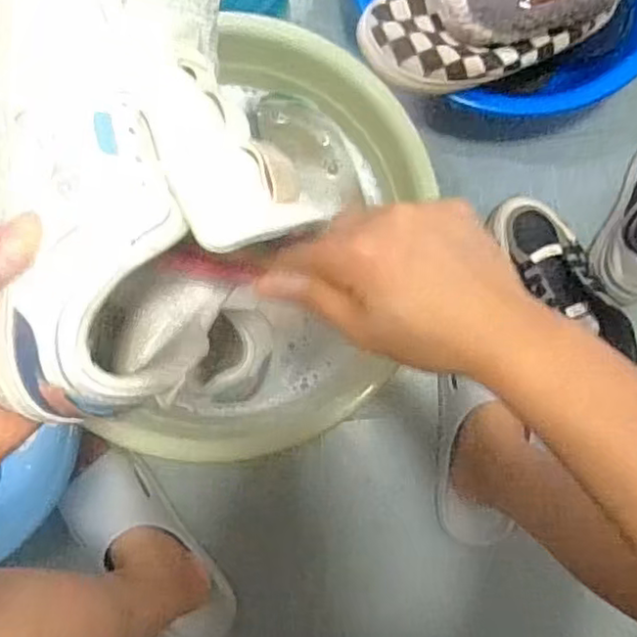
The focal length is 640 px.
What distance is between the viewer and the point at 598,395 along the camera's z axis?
0.27 metres

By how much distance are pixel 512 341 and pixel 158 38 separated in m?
0.20

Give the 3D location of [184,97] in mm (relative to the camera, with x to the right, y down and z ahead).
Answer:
(-56, -92, 266)

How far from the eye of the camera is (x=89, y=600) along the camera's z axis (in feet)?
1.53

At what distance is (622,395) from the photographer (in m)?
0.27

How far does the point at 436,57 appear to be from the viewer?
0.61 meters

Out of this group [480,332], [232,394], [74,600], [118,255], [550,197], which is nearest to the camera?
[118,255]

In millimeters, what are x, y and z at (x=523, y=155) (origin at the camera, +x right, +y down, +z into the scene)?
(233, -187, 751)

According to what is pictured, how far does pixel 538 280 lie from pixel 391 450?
23.9 centimetres

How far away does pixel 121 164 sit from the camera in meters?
0.24

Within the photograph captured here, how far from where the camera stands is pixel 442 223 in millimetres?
303

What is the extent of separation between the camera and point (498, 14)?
58.7 cm

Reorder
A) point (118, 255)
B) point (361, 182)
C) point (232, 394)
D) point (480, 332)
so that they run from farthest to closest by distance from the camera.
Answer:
point (361, 182)
point (232, 394)
point (480, 332)
point (118, 255)

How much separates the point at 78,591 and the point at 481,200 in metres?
0.56

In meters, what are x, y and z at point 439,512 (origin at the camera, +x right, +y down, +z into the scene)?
(0.130, 0.211, 0.700)

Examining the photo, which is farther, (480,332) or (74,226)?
(480,332)

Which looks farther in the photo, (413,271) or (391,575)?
(391,575)

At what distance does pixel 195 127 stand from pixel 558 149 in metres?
0.60

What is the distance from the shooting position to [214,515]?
0.71 metres

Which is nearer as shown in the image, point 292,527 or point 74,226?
point 74,226

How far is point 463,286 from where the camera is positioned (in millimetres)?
293

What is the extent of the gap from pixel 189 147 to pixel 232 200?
0.03 m

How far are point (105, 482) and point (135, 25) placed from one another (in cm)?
52.0
